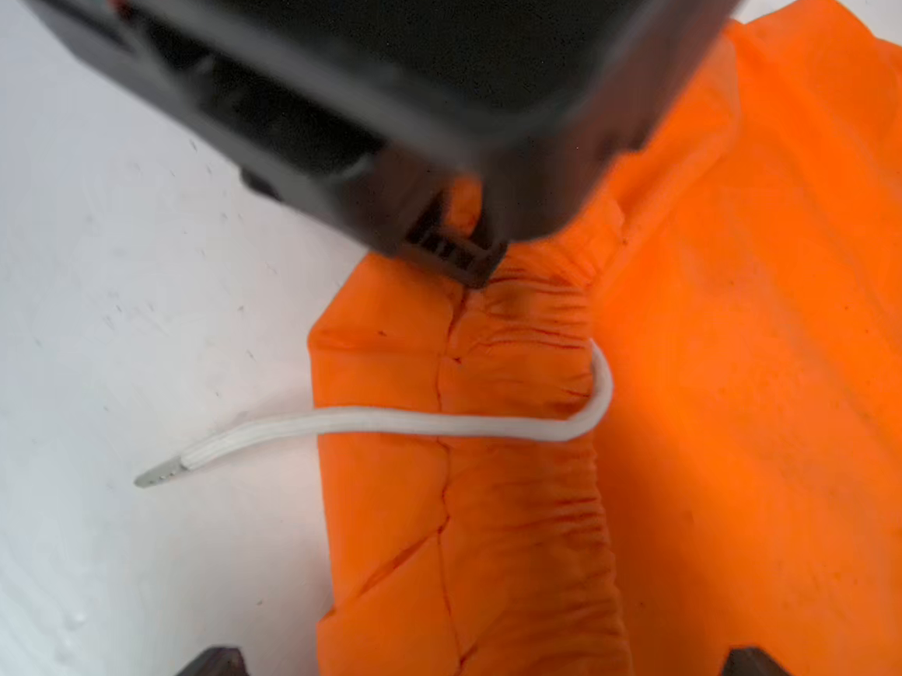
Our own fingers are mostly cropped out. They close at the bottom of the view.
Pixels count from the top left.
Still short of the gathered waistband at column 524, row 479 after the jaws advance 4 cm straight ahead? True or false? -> true
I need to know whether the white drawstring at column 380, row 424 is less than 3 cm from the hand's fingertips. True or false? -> false
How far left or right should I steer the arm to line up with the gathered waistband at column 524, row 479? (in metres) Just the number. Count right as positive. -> +0.011
